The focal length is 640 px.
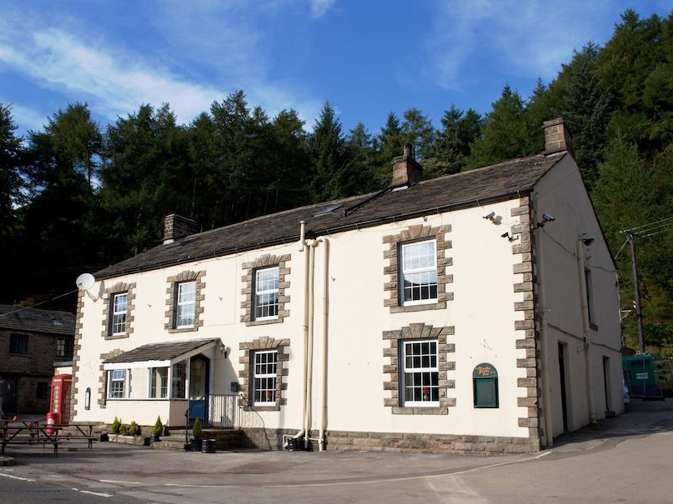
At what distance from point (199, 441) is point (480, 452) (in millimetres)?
7874

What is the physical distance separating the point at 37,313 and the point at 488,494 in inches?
1406

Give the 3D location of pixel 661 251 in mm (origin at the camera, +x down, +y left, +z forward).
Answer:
(-50, -19262, 38851)

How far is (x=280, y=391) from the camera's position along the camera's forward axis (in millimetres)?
18836

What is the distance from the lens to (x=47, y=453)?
15.9 metres

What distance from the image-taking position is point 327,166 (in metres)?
49.3

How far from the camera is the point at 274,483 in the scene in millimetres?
11423

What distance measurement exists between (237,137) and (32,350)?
67.4 feet

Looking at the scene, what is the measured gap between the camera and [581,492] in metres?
9.40

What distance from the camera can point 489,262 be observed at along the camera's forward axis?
15819mm

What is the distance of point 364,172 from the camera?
4946 cm

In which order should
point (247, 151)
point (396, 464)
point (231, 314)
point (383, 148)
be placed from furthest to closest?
point (383, 148), point (247, 151), point (231, 314), point (396, 464)

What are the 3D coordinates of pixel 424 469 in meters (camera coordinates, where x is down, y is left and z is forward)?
(4.33, -1.74, 12.83)

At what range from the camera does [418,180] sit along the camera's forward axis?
22.7m

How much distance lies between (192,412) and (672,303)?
30269mm

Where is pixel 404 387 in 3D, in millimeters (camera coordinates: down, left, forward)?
(3533, -1772, 16735)

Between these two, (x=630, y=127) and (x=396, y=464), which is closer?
(x=396, y=464)

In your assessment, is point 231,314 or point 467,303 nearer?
point 467,303

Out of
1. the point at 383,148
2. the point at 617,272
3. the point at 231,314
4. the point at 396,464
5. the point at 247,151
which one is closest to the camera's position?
the point at 396,464

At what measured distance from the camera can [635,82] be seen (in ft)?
164

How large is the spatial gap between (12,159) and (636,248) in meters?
44.2

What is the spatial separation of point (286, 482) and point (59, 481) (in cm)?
400
